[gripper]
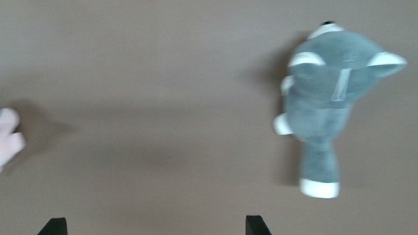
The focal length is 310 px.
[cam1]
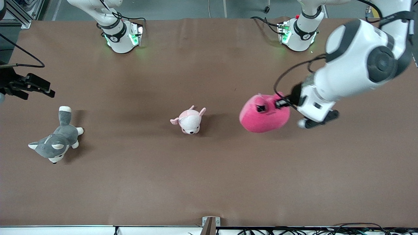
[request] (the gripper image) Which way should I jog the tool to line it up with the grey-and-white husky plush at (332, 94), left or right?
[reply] Right.
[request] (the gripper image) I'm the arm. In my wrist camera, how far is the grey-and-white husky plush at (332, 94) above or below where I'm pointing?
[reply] 52 millimeters up.
